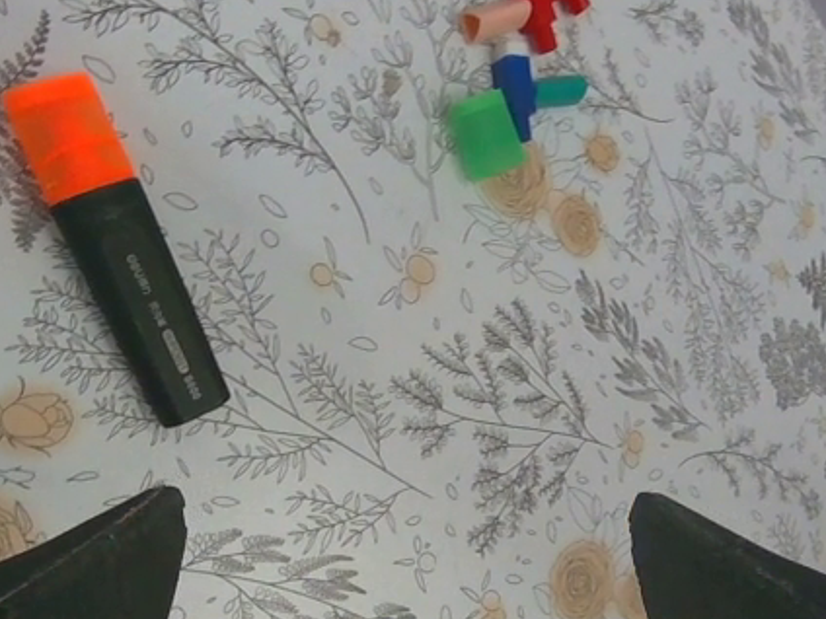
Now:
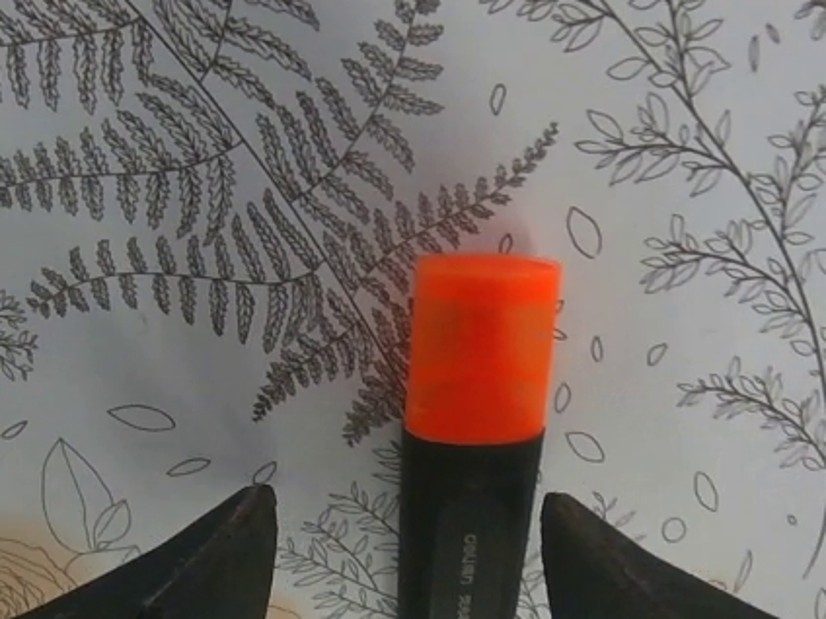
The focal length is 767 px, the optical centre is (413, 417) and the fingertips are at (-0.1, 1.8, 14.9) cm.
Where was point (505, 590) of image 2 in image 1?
[178, 294]
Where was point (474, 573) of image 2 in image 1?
[148, 283]
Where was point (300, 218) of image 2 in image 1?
out of view
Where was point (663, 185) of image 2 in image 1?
[129, 29]
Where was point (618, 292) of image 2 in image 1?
[140, 98]
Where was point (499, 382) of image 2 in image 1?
[89, 146]
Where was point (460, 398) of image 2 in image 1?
[70, 164]
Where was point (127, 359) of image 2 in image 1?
out of view
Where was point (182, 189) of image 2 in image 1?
out of view
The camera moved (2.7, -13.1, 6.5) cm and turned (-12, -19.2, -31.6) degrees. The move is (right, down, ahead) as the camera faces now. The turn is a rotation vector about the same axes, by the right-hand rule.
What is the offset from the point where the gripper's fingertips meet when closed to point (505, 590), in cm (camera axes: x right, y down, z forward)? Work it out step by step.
In image 1: (178, 294)
Lens distortion: small
Corrected for the turn = (178, 294) rotated by (12, 19.2, 31.6) degrees = (571, 93)
Shift in y = 93 − 590 = -497 px
Pixels from centre = 93 − 417 = -324 px
Depth = (focal length × move down − pixels from centre × move ahead) / shift = (767 × (-13.1) − (-324) × 6.5) / (-497) = (-10047.7 − (-2106)) / (-497) = -7941.7 / (-497) = 16.0 cm
Right of the camera = (x − centre x) × depth / focal length = (505 − 413) × 16.0 / 767 = 1.9 cm
Down from the camera = (y − centre y) × depth / focal length = (590 − 417) × 16.0 / 767 = 3.6 cm
From the fingertips = (right, down, depth) − fingertips = (1.9, 3.6, 16.0) − (-0.1, 1.8, 14.9) = (2.0, 1.8, 1.1) cm
Between the fingers? no
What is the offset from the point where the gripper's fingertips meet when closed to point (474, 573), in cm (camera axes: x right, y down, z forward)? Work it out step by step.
In image 1: (148, 283)
Lens distortion: small
Corrected for the turn = (148, 283) rotated by (12, 19.2, 31.6) degrees = (550, 68)
Shift in y = 68 − 573 = -505 px
Pixels from centre = 68 − 417 = -349 px
Depth = (focal length × move down − pixels from centre × move ahead) / shift = (767 × (-13.1) − (-349) × 6.5) / (-505) = (-10047.7 − (-2268.5)) / (-505) = -7779.2 / (-505) = 15.4 cm
Right of the camera = (x − centre x) × depth / focal length = (474 − 413) × 15.4 / 767 = 1.2 cm
Down from the camera = (y − centre y) × depth / focal length = (573 − 417) × 15.4 / 767 = 3.1 cm
From the fingertips = (right, down, depth) − fingertips = (1.2, 3.1, 15.4) − (-0.1, 1.8, 14.9) = (1.3, 1.3, 0.5) cm
Between the fingers? maybe
